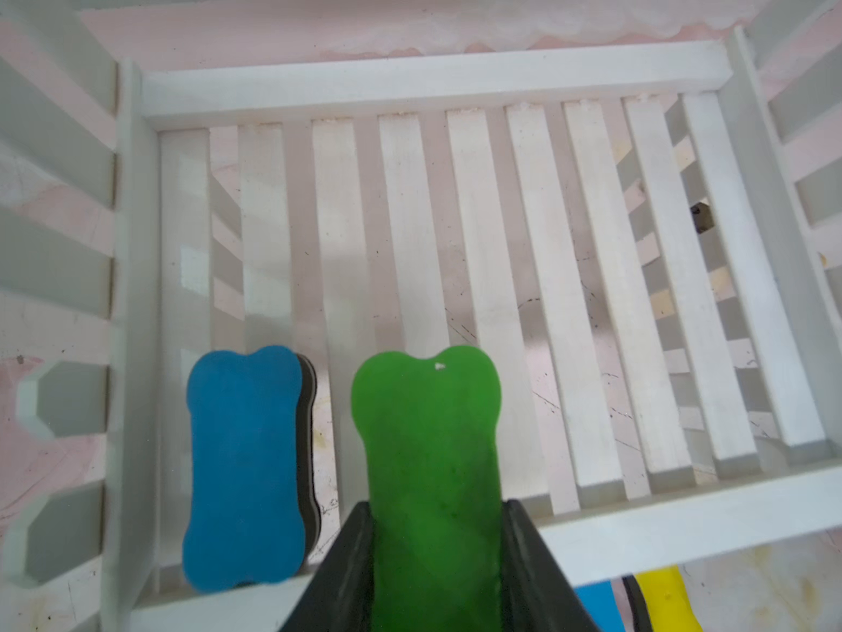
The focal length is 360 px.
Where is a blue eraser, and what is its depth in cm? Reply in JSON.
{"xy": [244, 537], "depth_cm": 11.5}
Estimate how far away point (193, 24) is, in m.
0.320
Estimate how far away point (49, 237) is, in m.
0.112
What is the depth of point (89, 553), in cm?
11.1
